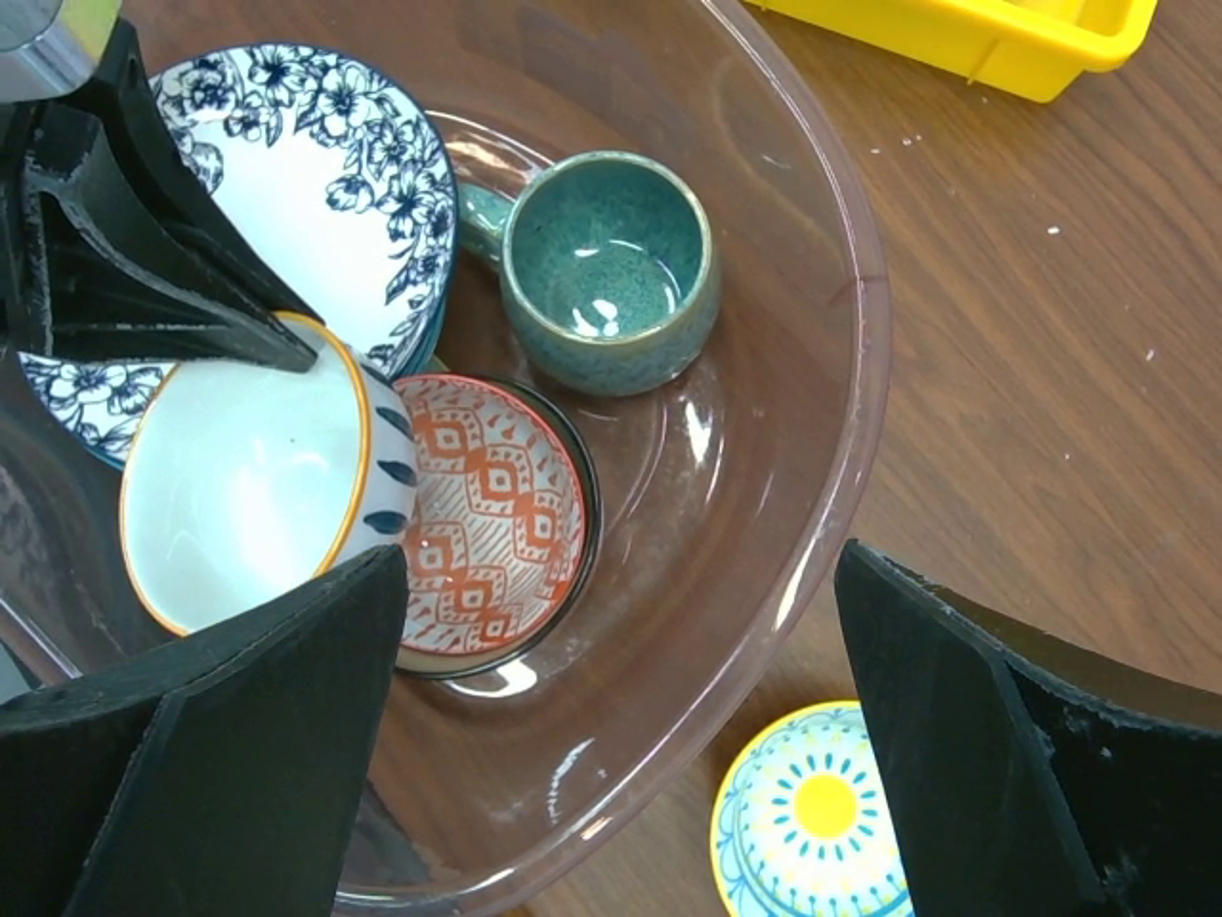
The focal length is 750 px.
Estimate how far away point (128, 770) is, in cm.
6.7
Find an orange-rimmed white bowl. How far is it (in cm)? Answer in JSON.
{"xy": [264, 476], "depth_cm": 29.7}
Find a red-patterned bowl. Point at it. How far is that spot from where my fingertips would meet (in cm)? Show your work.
Where the fingertips would meet: at (618, 560), depth ≈ 14.9 cm
Red-patterned bowl: at (493, 535), depth ≈ 32.8 cm
Forward = object depth - fingertip depth = 32.8 - 14.9 = 17.9 cm
Right of the fingertips ≈ -5.6 cm
Down from the fingertips ≈ 1.1 cm
Total distance = sqrt(forward^2 + right^2 + down^2) = sqrt(17.9^2 + (-5.6)^2 + 1.1^2) = 18.8 cm
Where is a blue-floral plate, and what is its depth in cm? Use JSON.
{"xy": [316, 153], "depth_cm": 36.4}
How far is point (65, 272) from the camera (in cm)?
20.8
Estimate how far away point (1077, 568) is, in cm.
39.2
